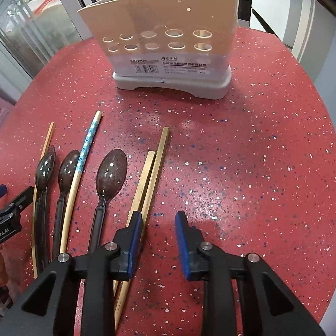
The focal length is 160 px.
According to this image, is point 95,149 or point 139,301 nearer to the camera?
point 139,301

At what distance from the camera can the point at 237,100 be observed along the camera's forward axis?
0.554 ft

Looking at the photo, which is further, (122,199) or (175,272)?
(122,199)

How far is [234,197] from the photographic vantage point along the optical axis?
130 mm

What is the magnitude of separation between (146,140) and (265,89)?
0.595 feet

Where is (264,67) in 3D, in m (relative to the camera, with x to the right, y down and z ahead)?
(0.168, -0.175, 0.194)

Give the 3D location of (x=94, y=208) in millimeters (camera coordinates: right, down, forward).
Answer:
(-72, 39, 142)

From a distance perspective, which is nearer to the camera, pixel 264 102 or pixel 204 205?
pixel 204 205

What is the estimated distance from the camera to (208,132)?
0.514 ft

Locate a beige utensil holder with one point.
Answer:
(162, 39)

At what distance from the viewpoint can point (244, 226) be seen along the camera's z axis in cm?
11.9

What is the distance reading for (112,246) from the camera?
72 mm

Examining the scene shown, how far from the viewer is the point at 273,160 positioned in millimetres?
137

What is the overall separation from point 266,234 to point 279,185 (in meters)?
0.048

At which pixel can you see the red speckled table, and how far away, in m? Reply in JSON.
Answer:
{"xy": [252, 160], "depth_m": 0.140}

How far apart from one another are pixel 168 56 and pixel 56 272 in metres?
0.188

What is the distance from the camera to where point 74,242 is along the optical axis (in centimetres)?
13.0

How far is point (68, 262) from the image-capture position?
5.5cm

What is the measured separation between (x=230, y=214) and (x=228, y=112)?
0.357 ft
